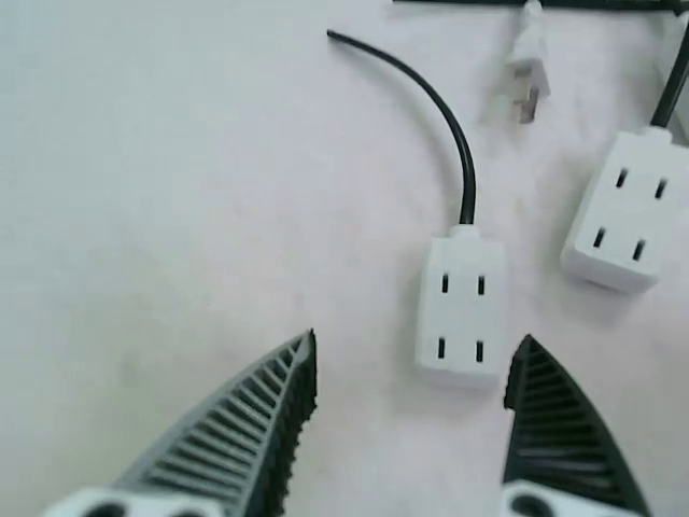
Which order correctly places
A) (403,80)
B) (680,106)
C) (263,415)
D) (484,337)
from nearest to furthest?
(263,415) → (484,337) → (680,106) → (403,80)

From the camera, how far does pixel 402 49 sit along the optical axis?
22.3cm

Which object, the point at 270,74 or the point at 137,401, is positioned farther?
the point at 270,74

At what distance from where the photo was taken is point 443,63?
0.21m

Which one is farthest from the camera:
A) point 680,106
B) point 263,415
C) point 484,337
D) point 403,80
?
point 403,80

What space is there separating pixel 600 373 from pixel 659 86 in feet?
0.38

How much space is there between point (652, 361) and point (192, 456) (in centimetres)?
14.7

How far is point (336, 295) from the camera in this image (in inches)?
7.54

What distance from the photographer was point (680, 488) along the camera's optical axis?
0.478 feet

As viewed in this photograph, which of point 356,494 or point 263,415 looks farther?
point 356,494

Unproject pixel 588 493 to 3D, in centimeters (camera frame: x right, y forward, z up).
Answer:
(4.1, 8.2, -3.9)

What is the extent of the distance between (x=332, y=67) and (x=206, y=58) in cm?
6.9

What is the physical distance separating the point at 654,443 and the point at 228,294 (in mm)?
159

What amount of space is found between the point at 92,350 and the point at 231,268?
0.229ft

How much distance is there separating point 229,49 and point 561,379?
0.22 m

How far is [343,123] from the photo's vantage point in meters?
0.22

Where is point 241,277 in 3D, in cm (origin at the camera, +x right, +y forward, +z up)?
(-4.3, 20.4, -0.7)

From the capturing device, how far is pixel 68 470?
0.19 metres

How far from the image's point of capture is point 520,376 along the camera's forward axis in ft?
0.37

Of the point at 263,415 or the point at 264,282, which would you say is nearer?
the point at 263,415

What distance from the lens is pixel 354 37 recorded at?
23.2 centimetres

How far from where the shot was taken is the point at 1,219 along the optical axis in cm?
24.7

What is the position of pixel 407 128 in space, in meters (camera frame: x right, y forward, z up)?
(0.027, 0.209, 0.057)
